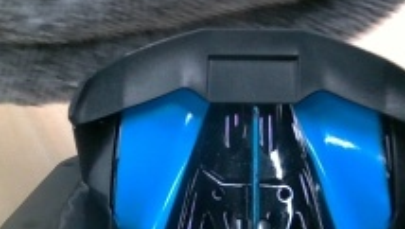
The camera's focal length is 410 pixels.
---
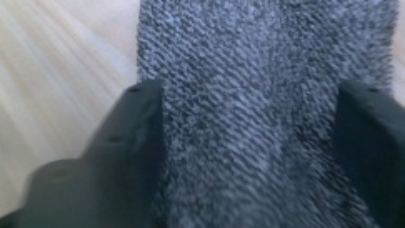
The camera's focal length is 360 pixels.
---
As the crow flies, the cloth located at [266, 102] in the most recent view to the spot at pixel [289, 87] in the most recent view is 1.0 centimetres.
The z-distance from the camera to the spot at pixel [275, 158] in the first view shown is 7.2 centimetres.
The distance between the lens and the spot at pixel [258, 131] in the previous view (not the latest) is 7.4 centimetres.
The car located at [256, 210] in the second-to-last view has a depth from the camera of 7.0 centimetres.
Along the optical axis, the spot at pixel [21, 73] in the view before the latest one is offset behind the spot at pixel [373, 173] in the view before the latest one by 4.9 centimetres.
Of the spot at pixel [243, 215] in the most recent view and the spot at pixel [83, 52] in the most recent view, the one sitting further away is the spot at pixel [83, 52] in the most recent view.
